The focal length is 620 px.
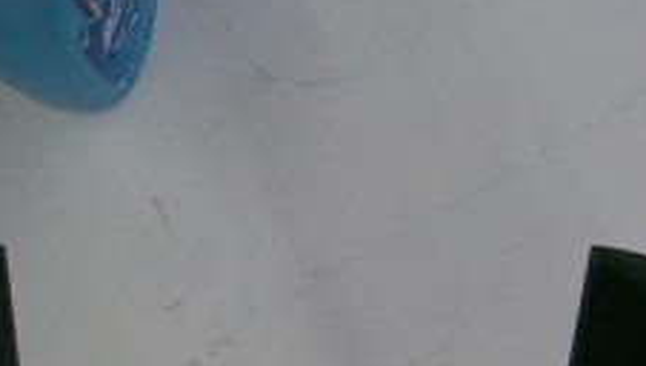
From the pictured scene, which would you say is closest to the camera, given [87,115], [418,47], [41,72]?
[41,72]

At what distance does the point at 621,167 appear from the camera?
0.293 meters

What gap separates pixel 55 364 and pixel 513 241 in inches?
8.11

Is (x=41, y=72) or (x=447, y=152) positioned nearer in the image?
(x=41, y=72)

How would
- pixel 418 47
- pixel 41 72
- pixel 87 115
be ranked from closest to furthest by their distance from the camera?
pixel 41 72 → pixel 87 115 → pixel 418 47

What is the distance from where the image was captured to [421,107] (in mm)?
278

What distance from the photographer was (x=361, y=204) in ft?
0.896

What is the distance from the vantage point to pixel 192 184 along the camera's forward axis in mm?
261

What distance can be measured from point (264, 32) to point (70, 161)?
99 mm

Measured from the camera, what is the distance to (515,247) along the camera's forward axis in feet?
0.932

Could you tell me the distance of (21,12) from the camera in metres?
0.130

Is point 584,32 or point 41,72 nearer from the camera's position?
point 41,72

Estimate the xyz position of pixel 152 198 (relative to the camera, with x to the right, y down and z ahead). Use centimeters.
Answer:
(-7.3, 0.7, 25.8)

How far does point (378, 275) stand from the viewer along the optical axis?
10.77 inches

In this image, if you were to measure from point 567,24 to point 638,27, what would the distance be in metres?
0.032

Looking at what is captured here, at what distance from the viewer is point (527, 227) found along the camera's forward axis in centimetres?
28.5

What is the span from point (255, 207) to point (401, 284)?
7.2 centimetres

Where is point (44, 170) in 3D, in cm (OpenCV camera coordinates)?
(-11.8, -0.6, 25.1)

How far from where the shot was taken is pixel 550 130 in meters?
0.287

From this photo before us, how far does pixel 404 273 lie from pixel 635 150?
0.115m

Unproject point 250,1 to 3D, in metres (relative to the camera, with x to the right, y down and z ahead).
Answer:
(-0.032, -0.076, 0.268)
